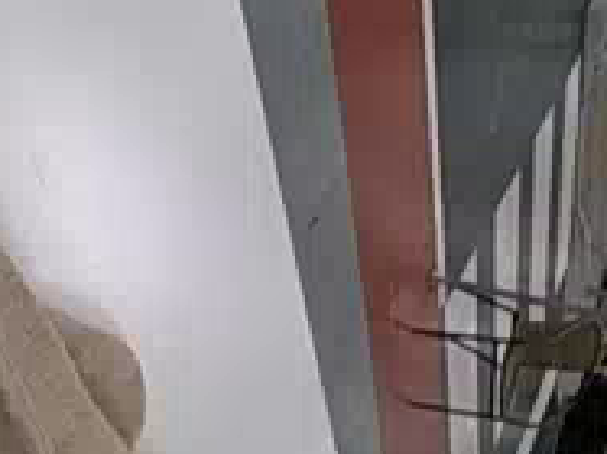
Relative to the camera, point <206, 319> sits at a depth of 0.52m.
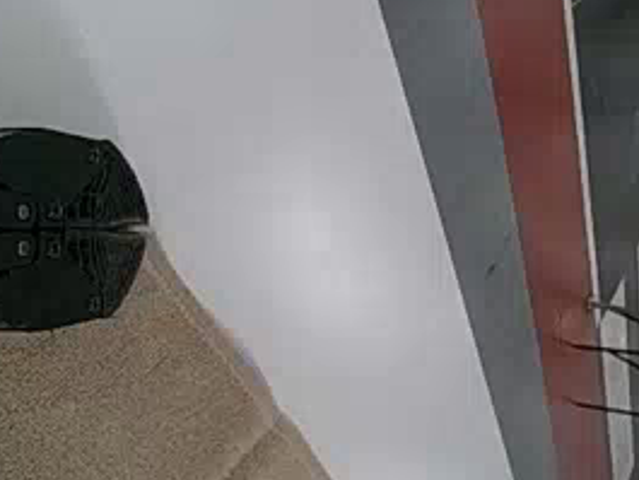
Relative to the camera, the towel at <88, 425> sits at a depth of 0.22m.
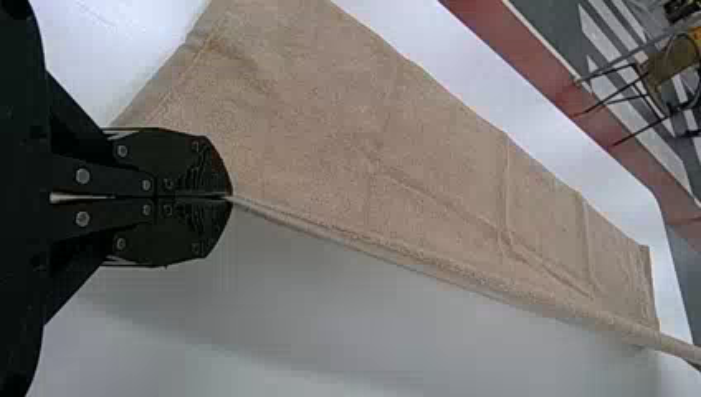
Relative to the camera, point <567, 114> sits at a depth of 2.82m.
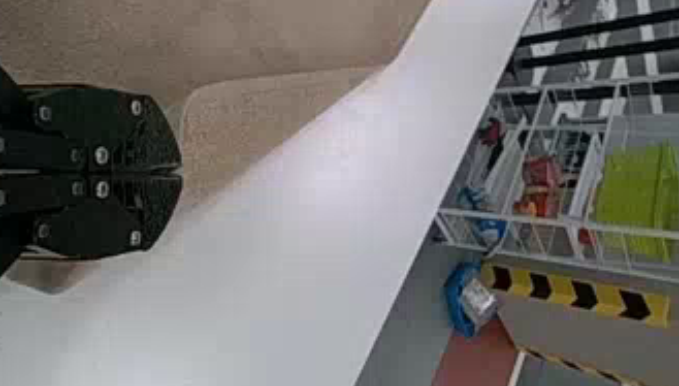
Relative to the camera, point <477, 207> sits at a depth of 1.82m.
